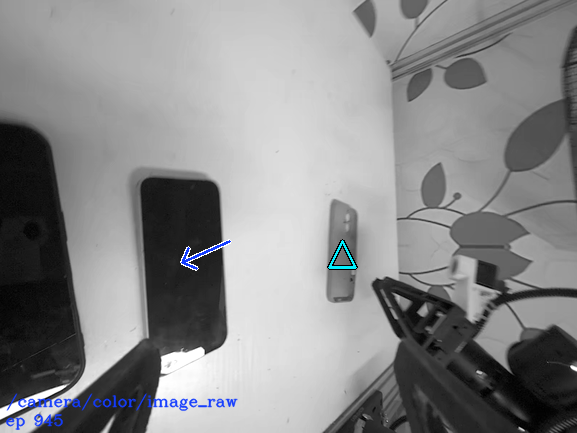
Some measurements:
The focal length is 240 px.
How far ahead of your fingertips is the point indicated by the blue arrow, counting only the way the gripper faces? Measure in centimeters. 10.9cm
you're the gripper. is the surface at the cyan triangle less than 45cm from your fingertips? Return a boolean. True
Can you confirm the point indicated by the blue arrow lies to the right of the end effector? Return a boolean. False
